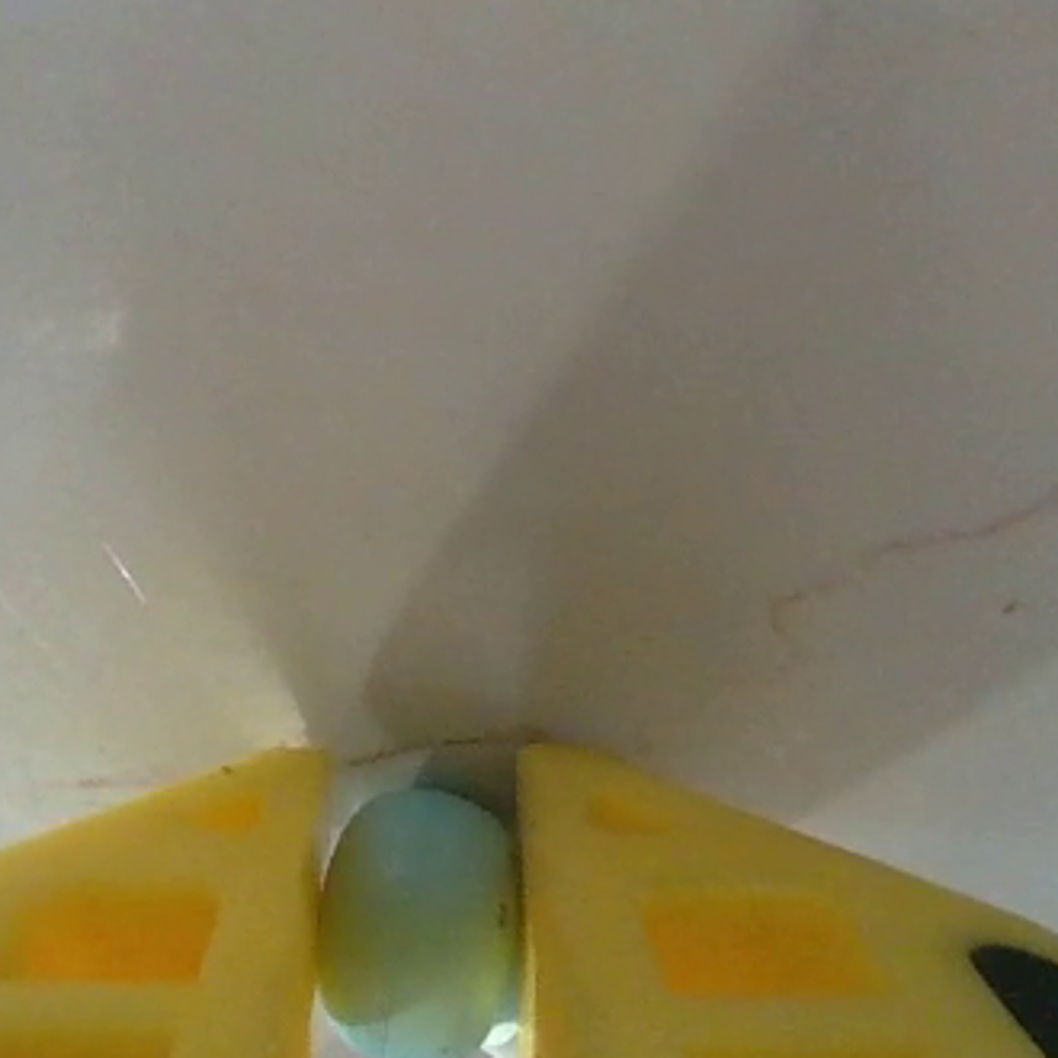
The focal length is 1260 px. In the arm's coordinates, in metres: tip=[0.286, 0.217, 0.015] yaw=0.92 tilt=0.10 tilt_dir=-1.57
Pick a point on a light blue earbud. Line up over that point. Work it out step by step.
Light blue earbud: pixel (421, 915)
Where the gripper would land: (425, 806)
Offset right in the image ≈ 0.001 m
Offset up in the image ≈ 0.002 m
Image right, in the arm's axes = (cos(yaw), sin(yaw)) = (cos(0.92), sin(0.92)) = (0.606, 0.796)
Image up, in the arm's axes = (-sin(yaw), cos(yaw)) = (-0.796, 0.606)
Move = offset right × image right + offset up × image up = 0.001 × (0.606, 0.796) + 0.002 × (-0.796, 0.606) = (-0.001, 0.002) m
New position = tip + move = (0.286, 0.217) + (-0.001, 0.002) = (0.285, 0.219) m
Distance to move = √((-0.001)² + 0.002²) = 0.002 m
Lined up before moving (within 0.02 m)? 0.002 < 0.02, so yes
